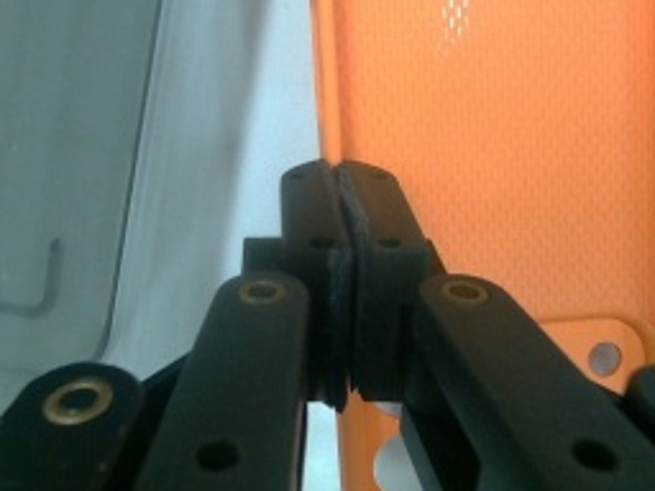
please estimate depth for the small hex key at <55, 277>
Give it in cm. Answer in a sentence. Along the camera's viewing axis, the small hex key at <55, 277> is 14.6 cm out.
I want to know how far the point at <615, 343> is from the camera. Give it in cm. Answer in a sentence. The point at <615, 343> sits 12.3 cm from the camera.
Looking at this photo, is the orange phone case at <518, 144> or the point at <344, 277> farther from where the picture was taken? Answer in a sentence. Comparing the point at <344, 277> and the orange phone case at <518, 144>, the more distant object is the orange phone case at <518, 144>.
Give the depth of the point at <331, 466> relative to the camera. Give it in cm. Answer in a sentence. The camera sees the point at <331, 466> at a depth of 14.3 cm.
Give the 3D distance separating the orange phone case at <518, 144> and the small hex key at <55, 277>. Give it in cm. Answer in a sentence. The 3D distance between the orange phone case at <518, 144> and the small hex key at <55, 277> comes to 12.0 cm.
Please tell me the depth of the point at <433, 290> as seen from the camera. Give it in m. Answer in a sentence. In this image, the depth of the point at <433, 290> is roughly 0.076 m.
